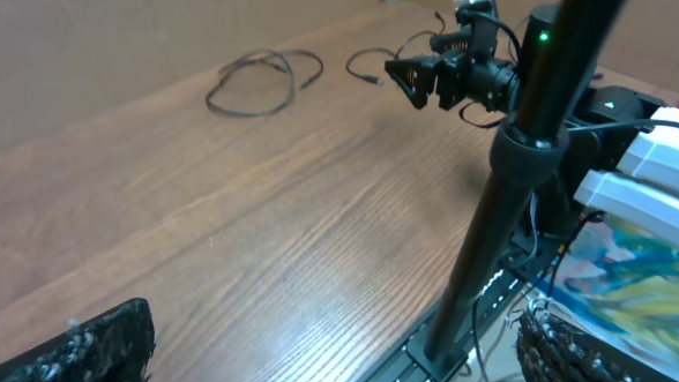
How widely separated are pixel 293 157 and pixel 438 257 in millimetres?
301

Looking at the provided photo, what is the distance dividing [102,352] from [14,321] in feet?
1.762

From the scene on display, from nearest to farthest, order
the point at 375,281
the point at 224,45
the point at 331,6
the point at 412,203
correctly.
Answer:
the point at 375,281
the point at 412,203
the point at 224,45
the point at 331,6

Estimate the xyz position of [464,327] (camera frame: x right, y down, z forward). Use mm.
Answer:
(141, 153, 420)

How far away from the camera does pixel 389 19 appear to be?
1.072m

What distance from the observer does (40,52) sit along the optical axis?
664mm

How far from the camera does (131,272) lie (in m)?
0.504

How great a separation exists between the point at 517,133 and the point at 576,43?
0.160 feet

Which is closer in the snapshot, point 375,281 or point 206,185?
point 375,281

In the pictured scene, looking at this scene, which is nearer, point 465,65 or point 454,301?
point 454,301

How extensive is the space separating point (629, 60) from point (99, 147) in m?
1.113

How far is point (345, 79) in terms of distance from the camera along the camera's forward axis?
33.10 inches

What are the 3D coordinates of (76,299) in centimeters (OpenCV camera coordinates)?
(-33.8, 14.0, 47.9)

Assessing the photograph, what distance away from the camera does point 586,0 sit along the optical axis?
0.443 ft

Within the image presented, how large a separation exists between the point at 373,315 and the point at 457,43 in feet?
1.269

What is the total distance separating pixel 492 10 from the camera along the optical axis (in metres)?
0.422

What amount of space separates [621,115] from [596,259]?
0.760 feet

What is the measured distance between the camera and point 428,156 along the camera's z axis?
0.658 m

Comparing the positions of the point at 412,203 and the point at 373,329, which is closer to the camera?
the point at 373,329

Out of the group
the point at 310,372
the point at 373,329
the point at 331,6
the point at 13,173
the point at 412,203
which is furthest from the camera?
the point at 331,6

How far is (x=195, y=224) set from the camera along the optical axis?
561mm

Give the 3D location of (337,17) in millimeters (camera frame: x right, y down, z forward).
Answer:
(-5, -501, 1080)

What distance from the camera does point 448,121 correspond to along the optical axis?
0.724 meters
